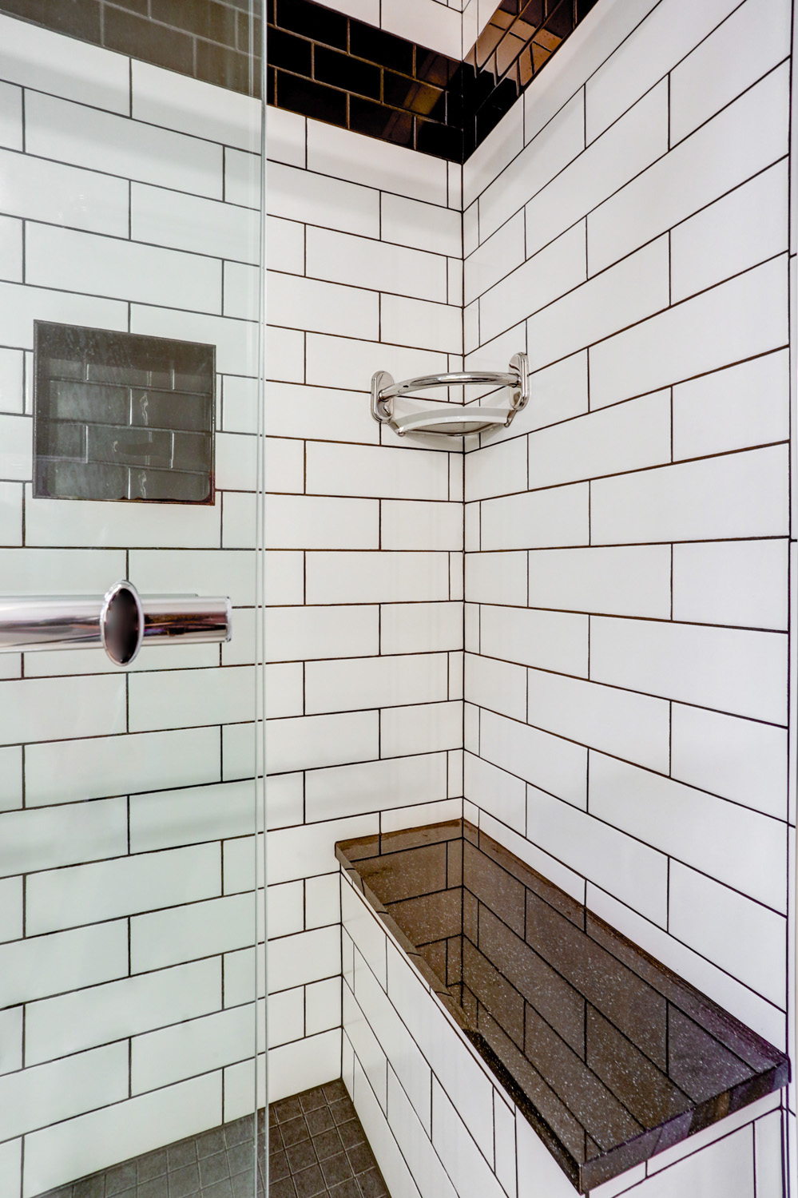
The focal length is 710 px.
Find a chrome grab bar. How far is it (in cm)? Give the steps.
Location: (452, 380)
Edges: (371, 397), (529, 380)
Span in pixels = √((529 − 371)² + (397 − 380)²) = 159 px
Actual span ≈ 27.0 cm
Distance from the camera = focal length × actual span ÷ span in pixels = 710 × 27.0 ÷ 159 = 120.6 cm
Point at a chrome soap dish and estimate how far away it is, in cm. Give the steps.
Location: (450, 411)
Edges: (371, 410), (529, 392)
Span in pixels = √((529 − 371)² + (410 − 392)²) = 159 px
Actual span ≈ 27.0 cm
Distance from the camera = focal length × actual span ÷ span in pixels = 710 × 27.0 ÷ 159 = 120.6 cm
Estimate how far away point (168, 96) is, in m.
0.666
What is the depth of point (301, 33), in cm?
124.1
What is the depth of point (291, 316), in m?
1.257
